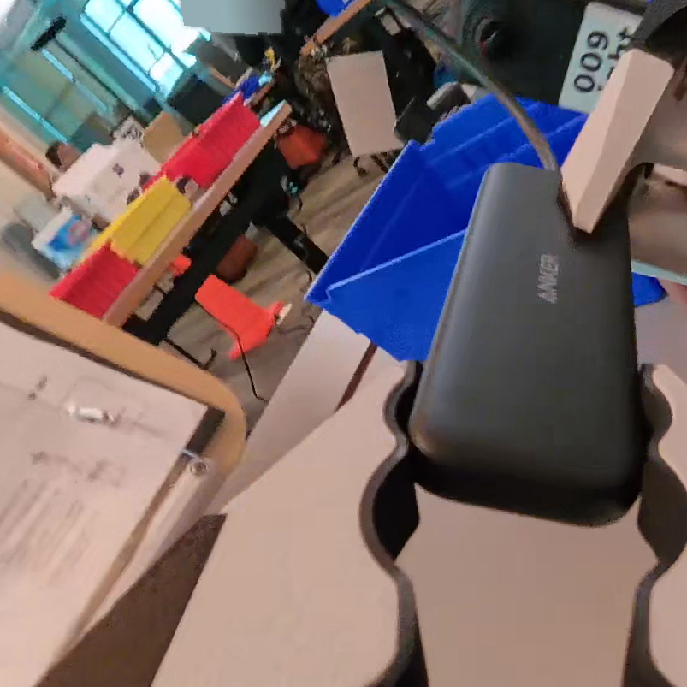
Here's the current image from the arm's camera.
Depth ordering question: the surface at x=287, y=352 in front of the surface at x=249, y=520 relative to the camera?
A. Yes
B. No
=> B. No
Estimate depth: the surface at x=29, y=635.
A. 439 millimeters
B. 1203 millimeters
C. 1992 millimeters
D. 726 millimeters
=> A. 439 millimeters
How far off is the surface at x=656, y=157 from whoever took this picture?
A. 182 millimeters
B. 319 millimeters
=> A. 182 millimeters
